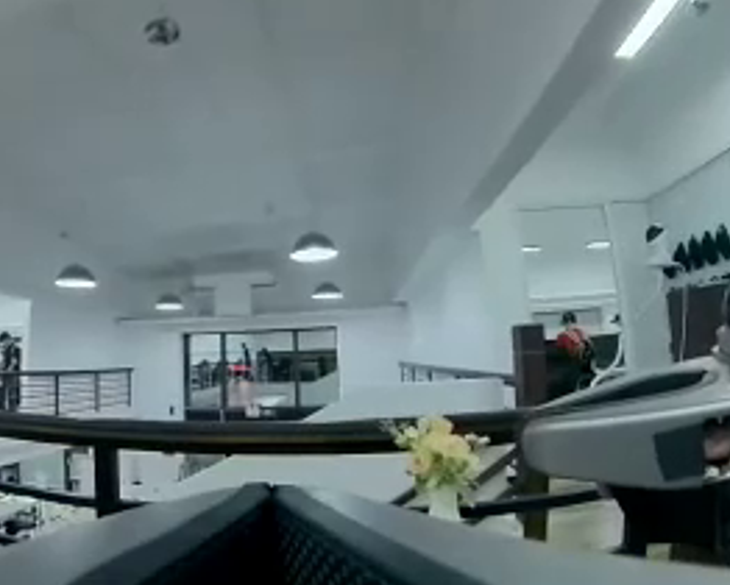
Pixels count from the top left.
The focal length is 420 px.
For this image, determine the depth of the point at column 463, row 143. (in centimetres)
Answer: approx. 290.6 centimetres
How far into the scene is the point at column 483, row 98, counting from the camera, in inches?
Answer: approx. 95.2 inches
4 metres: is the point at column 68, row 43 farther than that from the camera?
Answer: no
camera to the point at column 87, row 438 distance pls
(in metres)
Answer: approx. 0.906 metres
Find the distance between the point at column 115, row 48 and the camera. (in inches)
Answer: approx. 98.9 inches
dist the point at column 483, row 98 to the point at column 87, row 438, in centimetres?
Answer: approx. 259.3 centimetres
